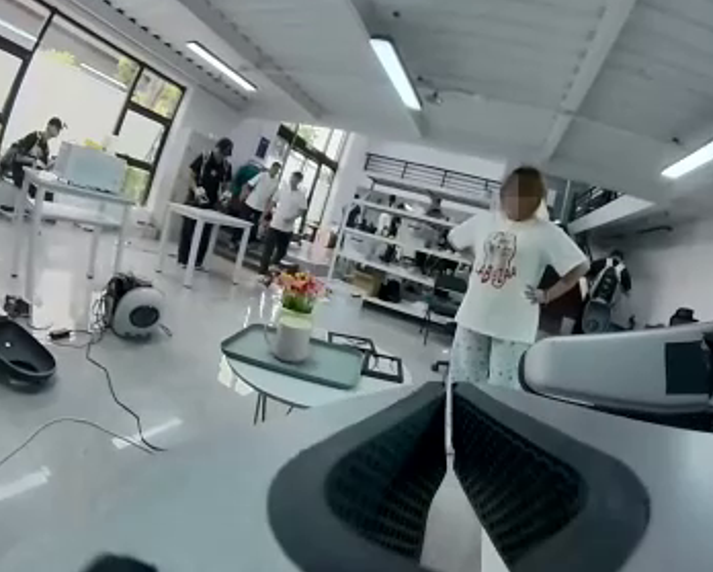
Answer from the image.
d(the tray at pixel (314, 368), pixel (191, 269)):
2.92 m
